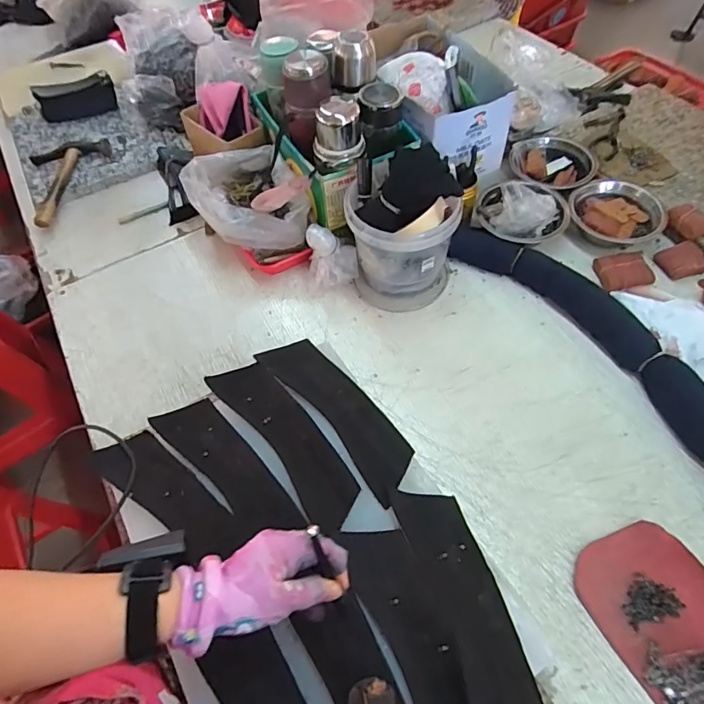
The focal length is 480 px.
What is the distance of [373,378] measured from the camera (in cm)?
66.4

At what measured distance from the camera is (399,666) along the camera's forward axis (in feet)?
1.355

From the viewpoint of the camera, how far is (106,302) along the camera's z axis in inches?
30.69

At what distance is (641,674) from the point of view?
1.509 ft

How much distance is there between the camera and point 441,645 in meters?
0.417

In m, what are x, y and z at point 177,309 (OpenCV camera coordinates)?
(-0.280, -0.068, 0.765)

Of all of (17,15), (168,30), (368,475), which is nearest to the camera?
(368,475)

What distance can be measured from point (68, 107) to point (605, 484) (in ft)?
4.202

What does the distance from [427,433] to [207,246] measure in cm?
51.2

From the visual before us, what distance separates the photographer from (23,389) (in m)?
1.197

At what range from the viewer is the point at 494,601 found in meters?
0.431

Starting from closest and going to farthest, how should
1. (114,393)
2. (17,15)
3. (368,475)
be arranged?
(368,475), (114,393), (17,15)

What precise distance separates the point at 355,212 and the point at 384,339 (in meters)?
0.184

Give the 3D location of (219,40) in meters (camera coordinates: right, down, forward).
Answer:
(-0.247, -0.581, 0.888)

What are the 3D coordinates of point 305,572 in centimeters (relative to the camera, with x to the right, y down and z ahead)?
(-3.8, 18.2, 39.3)

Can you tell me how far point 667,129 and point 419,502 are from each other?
84.6 centimetres

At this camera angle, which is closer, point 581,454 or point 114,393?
point 581,454

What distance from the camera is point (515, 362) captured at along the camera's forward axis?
66.2 centimetres

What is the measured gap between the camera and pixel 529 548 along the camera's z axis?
1.737 feet

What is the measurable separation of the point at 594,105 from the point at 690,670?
936 mm

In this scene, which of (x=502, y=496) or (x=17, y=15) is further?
(x=17, y=15)

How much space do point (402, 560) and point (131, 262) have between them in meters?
0.676

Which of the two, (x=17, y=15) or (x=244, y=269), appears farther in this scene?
(x=17, y=15)
